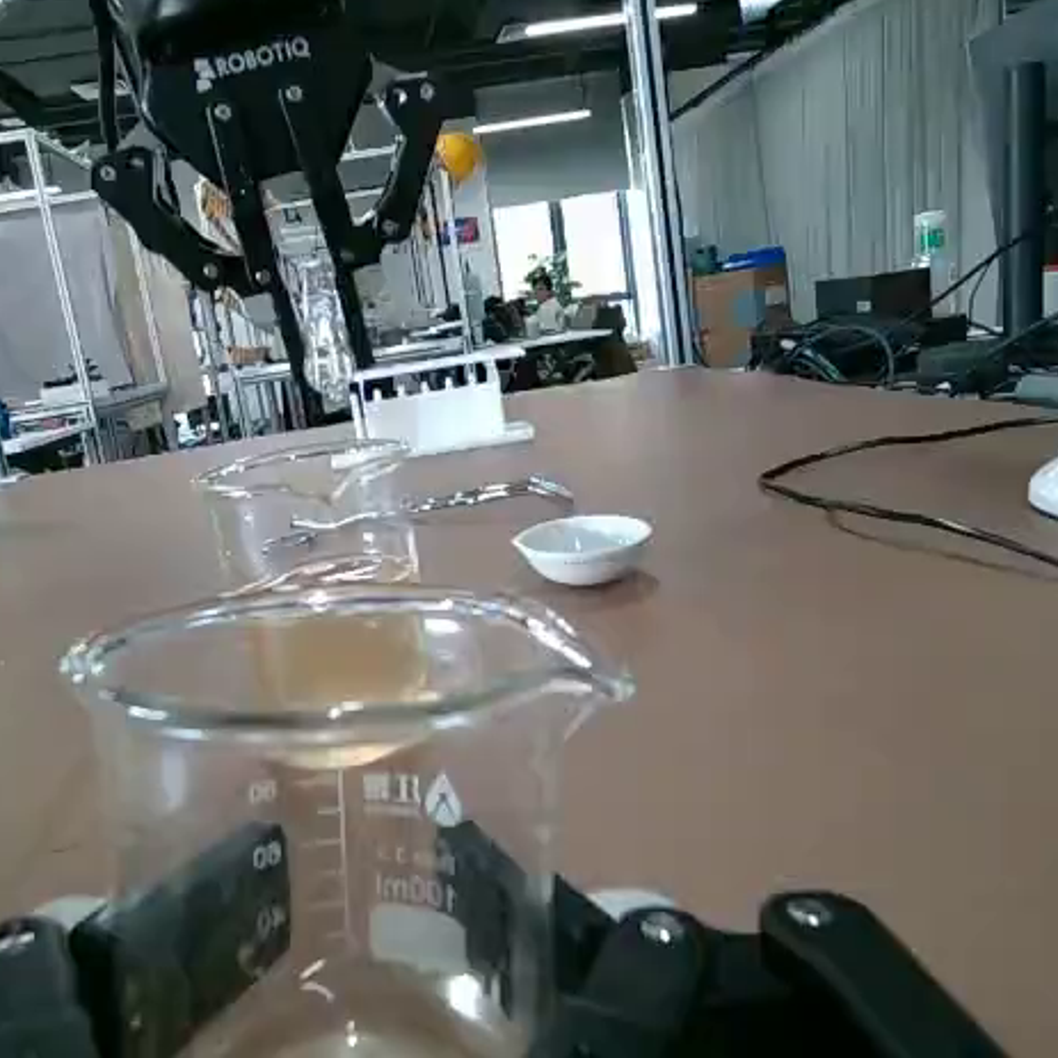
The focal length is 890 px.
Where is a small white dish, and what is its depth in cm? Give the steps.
Location: (567, 549)
Opposite edges: (525, 555), (643, 546)
Size in the image = sqrt((643 - 525)**2 + (555 - 546)**2) = 118 px
Physical size ~ 5.7 cm
Distance from the camera = focal length * physical size / size in the image = 890 * 5.7 / 118 = 43.0 cm
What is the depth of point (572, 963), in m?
0.096
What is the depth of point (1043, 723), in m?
0.258
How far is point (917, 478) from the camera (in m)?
0.548
